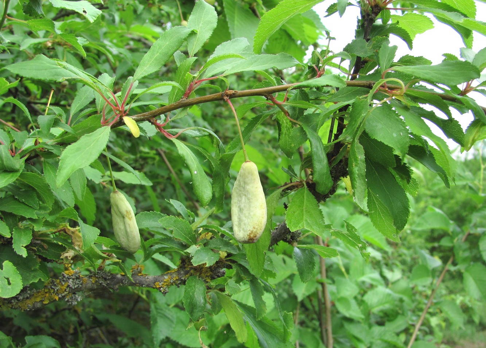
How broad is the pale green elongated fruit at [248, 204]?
Around 0.019 m.
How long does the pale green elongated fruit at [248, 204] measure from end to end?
Around 0.044 m.
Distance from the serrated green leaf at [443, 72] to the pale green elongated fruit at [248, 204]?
Around 0.121 m.
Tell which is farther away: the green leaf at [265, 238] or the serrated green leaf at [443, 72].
The green leaf.
